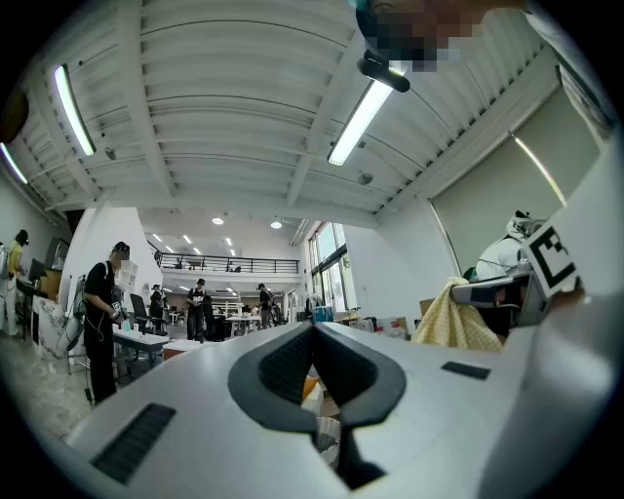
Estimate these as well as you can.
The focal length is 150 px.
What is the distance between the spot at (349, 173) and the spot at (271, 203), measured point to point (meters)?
1.30 metres
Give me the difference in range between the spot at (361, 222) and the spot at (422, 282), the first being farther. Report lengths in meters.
0.82 metres
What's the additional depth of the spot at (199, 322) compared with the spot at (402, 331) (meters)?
0.89 metres
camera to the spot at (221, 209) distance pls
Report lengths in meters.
2.07 metres
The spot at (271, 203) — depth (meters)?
2.28 metres
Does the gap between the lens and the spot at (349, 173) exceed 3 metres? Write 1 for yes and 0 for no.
0
